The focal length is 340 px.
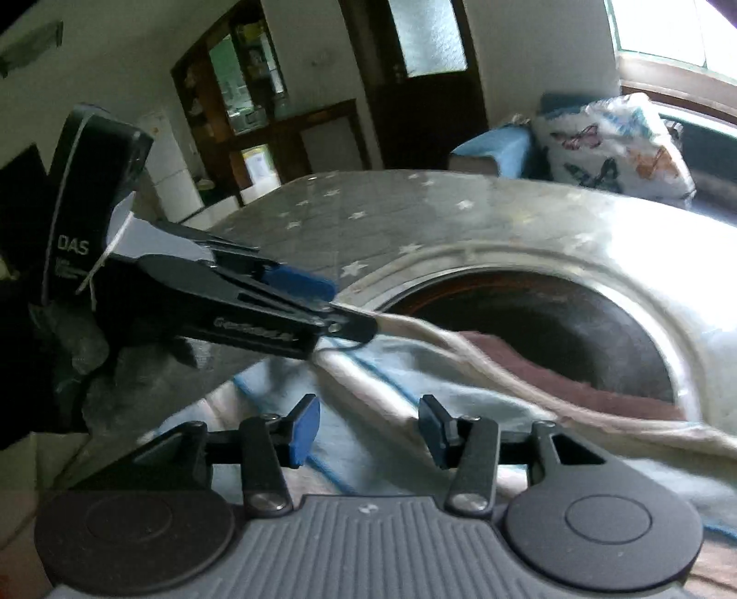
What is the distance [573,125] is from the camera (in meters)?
1.04

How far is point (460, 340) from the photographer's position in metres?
0.21

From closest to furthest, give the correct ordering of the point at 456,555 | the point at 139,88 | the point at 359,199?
the point at 456,555
the point at 359,199
the point at 139,88

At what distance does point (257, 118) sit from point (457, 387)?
252.7 cm

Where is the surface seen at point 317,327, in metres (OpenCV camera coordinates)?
(-0.025, 0.004, 0.160)

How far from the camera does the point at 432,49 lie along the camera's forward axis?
5.996ft

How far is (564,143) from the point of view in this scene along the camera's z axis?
105.8 centimetres

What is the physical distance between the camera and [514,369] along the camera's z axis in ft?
0.62

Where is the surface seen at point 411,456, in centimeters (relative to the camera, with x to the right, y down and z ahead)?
(2.1, 6.9, 16.2)

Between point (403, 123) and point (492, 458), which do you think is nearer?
point (492, 458)

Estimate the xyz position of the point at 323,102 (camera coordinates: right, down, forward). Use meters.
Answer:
(-0.365, -1.678, 2.249)

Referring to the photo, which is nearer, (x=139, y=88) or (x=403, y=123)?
(x=403, y=123)

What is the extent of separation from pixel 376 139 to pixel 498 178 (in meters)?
2.08

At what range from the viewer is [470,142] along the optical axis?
1152 millimetres

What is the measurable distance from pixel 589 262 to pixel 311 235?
0.31 meters

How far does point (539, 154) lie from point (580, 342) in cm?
134.7

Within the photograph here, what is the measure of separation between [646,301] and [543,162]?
1.26 m

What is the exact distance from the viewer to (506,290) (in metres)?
0.25

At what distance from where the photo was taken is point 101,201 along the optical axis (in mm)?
105

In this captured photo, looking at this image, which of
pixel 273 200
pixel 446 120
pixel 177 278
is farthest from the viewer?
pixel 446 120

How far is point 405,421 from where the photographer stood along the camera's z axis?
0.567 ft

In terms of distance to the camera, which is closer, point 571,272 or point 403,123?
point 571,272

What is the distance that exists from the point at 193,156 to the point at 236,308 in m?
5.03
